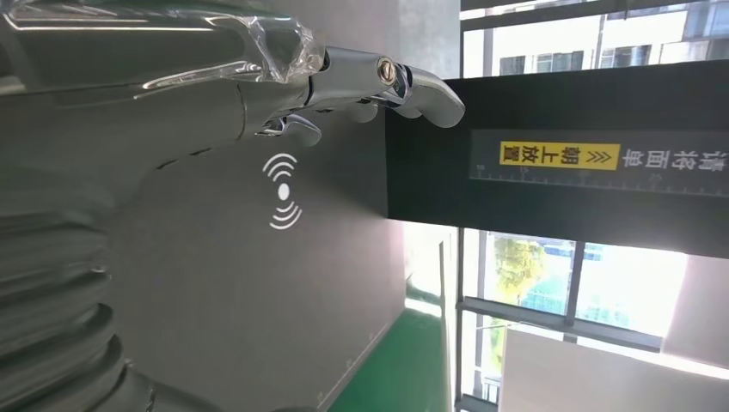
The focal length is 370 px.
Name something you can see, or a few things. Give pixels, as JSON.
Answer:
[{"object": "white wireless symbol", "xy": [284, 191]}]

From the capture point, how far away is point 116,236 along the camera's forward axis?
0.575ft

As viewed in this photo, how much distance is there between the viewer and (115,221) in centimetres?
17.4
